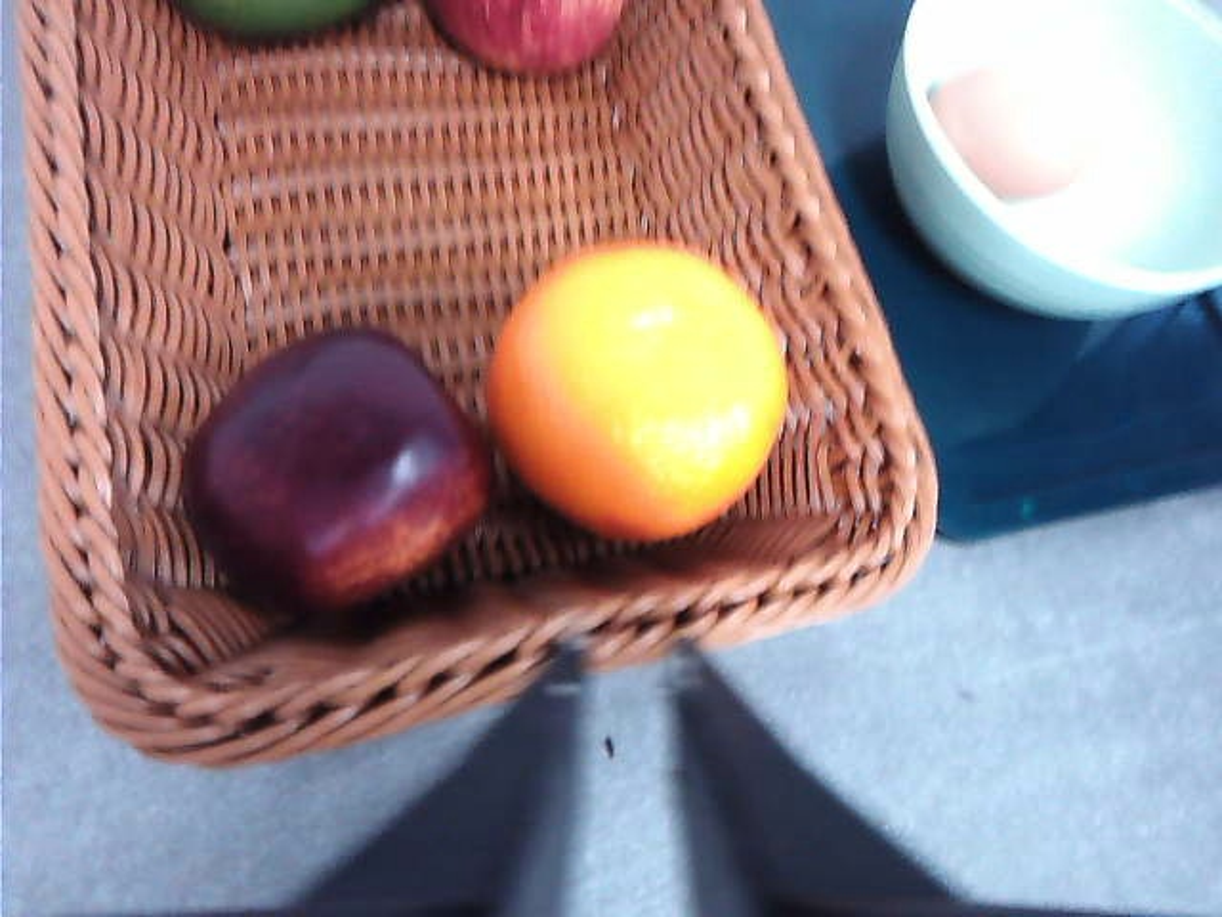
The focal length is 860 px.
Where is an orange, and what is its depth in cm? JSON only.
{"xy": [638, 367], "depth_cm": 20.2}
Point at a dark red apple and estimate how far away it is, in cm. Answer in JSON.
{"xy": [337, 469], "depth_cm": 18.2}
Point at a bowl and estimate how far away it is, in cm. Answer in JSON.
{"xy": [1121, 243], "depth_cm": 31.5}
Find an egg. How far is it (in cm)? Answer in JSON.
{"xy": [1020, 123], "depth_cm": 32.9}
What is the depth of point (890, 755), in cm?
25.3
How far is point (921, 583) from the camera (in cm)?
27.5
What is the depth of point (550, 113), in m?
0.30
